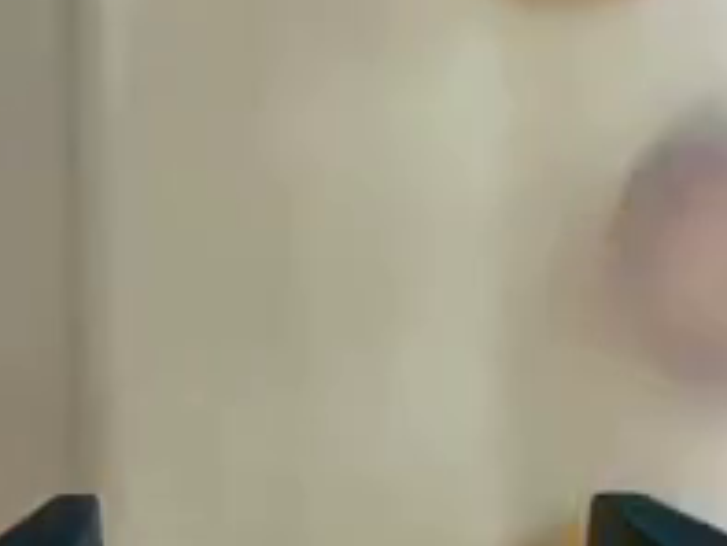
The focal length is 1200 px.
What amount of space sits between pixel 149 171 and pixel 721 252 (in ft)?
0.446

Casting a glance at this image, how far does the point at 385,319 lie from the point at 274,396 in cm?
3.0

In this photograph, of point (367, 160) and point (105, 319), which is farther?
point (367, 160)

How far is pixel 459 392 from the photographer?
10.28 inches

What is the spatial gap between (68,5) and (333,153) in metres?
0.167

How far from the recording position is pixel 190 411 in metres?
0.237

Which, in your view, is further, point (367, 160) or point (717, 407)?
point (717, 407)

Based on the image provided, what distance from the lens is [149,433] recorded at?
0.234 m

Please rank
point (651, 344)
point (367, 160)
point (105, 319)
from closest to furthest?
point (105, 319), point (367, 160), point (651, 344)

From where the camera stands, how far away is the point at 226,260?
9.57 inches

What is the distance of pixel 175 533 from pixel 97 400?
3.1cm

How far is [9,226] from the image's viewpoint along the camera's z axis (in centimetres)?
36.9

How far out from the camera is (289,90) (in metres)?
0.251

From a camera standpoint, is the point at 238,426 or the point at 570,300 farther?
the point at 570,300

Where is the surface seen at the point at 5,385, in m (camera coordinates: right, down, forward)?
(-0.111, 0.035, 0.364)

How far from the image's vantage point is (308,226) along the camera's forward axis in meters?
0.250

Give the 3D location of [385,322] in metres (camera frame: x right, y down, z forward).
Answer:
(0.004, 0.011, 0.256)

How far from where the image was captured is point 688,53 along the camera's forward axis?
29.1 cm

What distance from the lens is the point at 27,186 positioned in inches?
14.66

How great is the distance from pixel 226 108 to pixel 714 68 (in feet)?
0.396

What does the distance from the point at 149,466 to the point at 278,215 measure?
0.189 feet

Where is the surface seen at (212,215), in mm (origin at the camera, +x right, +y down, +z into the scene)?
(-31, -11, 243)

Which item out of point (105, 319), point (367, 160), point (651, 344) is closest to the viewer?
point (105, 319)
